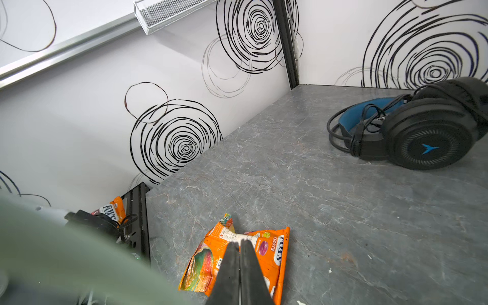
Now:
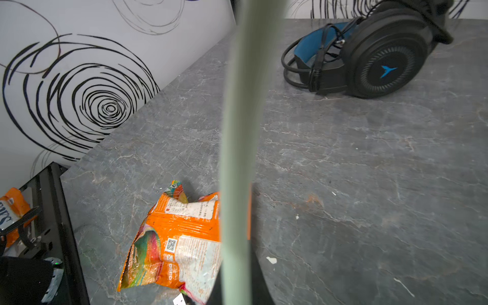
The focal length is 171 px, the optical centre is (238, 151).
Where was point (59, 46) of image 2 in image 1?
[167, 106]
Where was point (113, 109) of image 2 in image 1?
[188, 148]
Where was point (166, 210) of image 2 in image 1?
[220, 235]
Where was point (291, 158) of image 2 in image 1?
[329, 214]
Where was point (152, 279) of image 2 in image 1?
[202, 289]
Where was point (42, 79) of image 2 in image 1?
[152, 126]
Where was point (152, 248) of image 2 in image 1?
[207, 263]
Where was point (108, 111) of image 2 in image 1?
[184, 150]
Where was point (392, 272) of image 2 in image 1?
out of view
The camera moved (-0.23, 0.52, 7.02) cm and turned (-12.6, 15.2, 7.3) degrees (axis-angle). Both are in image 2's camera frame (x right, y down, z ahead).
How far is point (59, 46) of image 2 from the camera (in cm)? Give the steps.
Same point in image 1: (167, 106)
Lens distortion: small, but non-square pixels can throw off triangulation
Estimated depth ≈ 37.4 cm
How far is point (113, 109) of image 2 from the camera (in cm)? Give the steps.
Same point in image 1: (188, 148)
Lens distortion: small
With the camera's turn undone = (188, 148) rotated by (12.6, -15.2, -7.3) degrees = (128, 117)
Disparity in x = 128 - 113 = 15 px
Pixels from centre = 128 - 238 = -110 px
Depth = (focal length * move right - pixels from centre * move ahead) / disparity = (171 * (-0.23) - (-110) * 7.02) / 15 = (-39.33 - (-772.2)) / 15 = 732.87 / 15 = 48.9 cm
